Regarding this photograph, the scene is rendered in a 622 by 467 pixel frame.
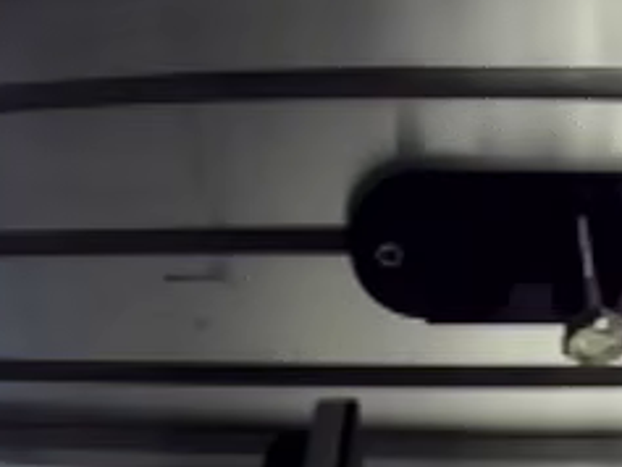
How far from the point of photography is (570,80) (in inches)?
11.05

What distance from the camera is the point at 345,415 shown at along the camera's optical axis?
15.6 centimetres

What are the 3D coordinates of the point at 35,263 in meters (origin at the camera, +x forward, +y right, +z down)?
(0.324, -0.091, 0.009)

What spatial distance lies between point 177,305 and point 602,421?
0.481ft

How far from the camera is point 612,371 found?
320 millimetres

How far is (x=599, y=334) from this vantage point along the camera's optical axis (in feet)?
0.831

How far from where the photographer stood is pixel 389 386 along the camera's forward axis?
33.1 cm

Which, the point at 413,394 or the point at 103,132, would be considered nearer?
the point at 103,132

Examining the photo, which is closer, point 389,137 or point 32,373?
point 389,137

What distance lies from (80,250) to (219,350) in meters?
0.056

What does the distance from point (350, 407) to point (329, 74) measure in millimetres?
147

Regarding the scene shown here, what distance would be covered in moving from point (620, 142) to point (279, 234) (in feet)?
0.352

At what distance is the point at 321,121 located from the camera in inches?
11.43

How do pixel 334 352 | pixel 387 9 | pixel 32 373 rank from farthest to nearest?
pixel 32 373 → pixel 334 352 → pixel 387 9

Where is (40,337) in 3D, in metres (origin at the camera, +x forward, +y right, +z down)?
(0.338, -0.093, 0.035)

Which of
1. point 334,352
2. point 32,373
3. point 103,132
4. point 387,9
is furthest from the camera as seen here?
point 32,373

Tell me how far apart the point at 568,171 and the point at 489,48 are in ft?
0.145

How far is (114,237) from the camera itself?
0.322m

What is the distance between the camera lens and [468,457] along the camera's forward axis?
0.331 meters

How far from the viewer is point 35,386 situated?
0.350m

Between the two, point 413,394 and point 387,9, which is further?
point 413,394

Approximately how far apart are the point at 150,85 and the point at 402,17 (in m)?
0.078

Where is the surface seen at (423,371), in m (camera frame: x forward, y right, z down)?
(0.331, 0.037, 0.046)
